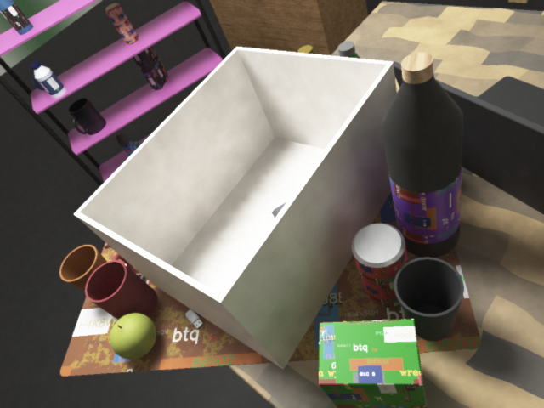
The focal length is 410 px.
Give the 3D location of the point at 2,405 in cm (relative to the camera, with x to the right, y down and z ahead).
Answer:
(-112.7, 84.2, 173.0)

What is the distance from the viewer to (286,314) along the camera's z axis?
543mm

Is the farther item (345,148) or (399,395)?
(345,148)

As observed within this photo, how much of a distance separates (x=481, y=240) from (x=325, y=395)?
31.7cm

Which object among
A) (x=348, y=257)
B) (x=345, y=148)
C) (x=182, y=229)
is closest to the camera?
(x=345, y=148)

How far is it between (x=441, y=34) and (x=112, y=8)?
42.86 inches

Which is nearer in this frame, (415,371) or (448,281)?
(415,371)

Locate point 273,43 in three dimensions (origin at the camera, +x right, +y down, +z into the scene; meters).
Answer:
(0.008, -0.952, 2.454)

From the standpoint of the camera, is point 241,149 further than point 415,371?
Yes

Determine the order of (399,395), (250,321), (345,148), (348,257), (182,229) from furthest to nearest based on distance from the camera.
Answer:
(182,229) → (348,257) → (345,148) → (250,321) → (399,395)

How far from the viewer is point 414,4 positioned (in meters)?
1.05

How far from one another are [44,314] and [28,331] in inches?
3.82

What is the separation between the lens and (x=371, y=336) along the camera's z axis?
1.388 feet

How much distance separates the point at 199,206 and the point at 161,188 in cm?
10.0

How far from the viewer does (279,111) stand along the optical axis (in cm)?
81.2

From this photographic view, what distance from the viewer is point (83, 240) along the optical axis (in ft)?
7.25

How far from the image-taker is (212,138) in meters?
0.75

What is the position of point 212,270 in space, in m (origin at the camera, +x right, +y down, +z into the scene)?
(-0.105, 0.117, 0.727)

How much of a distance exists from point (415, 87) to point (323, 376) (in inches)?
12.05

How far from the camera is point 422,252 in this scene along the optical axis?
610mm

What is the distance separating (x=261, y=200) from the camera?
31.24 inches

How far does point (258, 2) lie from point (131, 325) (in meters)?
2.09

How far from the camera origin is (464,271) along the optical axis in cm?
58.7
